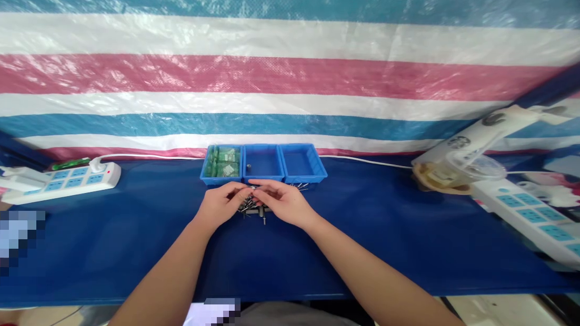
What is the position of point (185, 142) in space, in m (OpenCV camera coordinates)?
(-0.282, -0.075, 0.403)

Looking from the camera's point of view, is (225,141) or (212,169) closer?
(212,169)

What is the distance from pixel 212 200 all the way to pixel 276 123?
0.283m

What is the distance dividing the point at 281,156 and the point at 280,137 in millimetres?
79

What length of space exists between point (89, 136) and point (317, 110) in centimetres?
57.9

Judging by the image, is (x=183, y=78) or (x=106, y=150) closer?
(x=183, y=78)

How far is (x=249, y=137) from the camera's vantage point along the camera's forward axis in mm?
447

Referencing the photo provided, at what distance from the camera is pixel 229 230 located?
32.6 cm

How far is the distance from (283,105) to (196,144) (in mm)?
263

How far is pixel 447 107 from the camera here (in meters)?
0.435

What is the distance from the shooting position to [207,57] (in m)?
0.266

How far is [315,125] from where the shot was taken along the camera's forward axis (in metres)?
0.443

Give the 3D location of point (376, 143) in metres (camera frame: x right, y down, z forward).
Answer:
(0.221, -0.068, 0.515)

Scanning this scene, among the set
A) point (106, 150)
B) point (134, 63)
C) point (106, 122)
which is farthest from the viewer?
point (106, 150)

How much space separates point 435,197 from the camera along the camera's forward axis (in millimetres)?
521

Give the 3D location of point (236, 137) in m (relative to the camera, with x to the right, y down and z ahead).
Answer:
(-0.147, -0.095, 0.437)

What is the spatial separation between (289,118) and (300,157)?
0.191m

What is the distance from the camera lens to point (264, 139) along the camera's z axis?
461 mm

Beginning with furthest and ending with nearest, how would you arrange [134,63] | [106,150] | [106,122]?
[106,150] > [106,122] > [134,63]

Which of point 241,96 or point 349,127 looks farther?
point 349,127

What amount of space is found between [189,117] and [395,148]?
0.553 m

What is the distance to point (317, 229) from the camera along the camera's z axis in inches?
11.01

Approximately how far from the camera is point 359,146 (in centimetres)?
52.4
